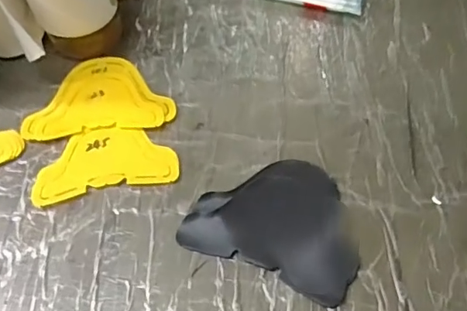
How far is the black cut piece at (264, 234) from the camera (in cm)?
41.5
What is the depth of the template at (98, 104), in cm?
50.1
